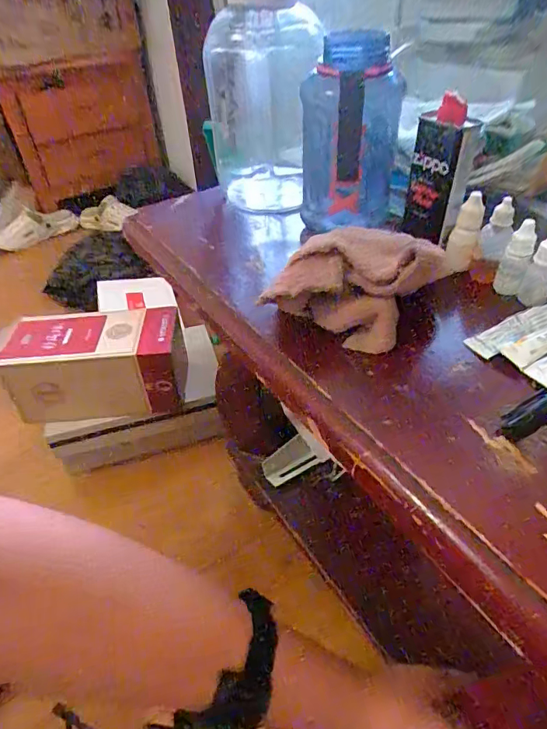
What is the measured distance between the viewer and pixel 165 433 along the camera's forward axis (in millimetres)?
864

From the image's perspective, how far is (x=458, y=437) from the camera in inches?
11.24

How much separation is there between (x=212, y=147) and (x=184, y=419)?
46.7 cm

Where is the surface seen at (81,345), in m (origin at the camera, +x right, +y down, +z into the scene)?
(-0.313, -0.031, 0.752)

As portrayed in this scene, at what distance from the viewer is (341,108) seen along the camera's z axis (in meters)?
0.39

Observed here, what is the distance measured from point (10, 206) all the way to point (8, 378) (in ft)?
2.89

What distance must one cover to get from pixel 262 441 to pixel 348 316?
605 mm

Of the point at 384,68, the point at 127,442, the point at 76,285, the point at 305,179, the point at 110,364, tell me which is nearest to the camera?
the point at 384,68

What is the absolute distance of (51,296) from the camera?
1.26 metres

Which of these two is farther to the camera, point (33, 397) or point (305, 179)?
point (33, 397)

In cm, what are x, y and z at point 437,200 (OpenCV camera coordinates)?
(14.3, -14.4, 40.3)

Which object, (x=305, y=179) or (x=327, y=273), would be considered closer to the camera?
(x=327, y=273)

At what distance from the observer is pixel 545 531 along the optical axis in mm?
234

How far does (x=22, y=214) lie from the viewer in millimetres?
1429

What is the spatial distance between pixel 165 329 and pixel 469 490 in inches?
27.49

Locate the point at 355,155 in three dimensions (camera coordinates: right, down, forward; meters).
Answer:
(0.074, -0.188, 0.414)

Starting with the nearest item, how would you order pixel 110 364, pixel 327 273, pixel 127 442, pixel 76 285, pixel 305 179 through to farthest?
pixel 327 273, pixel 305 179, pixel 110 364, pixel 127 442, pixel 76 285

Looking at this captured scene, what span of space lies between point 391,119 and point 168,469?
0.72 metres

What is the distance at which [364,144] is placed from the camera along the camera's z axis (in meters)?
0.41

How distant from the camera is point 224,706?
31.1 centimetres

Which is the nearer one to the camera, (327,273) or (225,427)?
(327,273)

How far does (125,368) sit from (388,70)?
1.835 ft

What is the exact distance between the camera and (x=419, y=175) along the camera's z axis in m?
0.41
